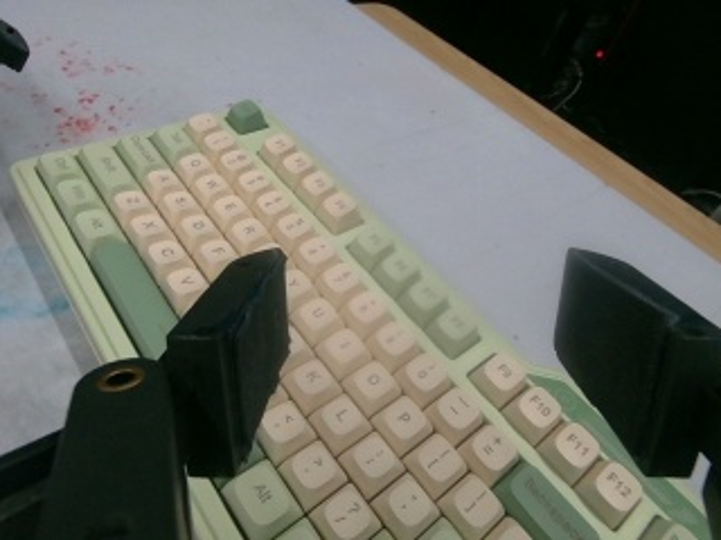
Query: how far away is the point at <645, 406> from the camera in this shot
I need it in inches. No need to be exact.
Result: 3 in
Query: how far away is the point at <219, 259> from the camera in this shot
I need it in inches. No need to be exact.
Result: 9 in
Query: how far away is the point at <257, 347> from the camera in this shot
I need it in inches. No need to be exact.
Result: 3 in
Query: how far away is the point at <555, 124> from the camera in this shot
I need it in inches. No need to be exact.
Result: 19 in
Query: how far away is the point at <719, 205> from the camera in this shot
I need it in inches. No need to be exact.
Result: 54 in
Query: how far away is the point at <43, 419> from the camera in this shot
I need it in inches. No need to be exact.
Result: 7 in
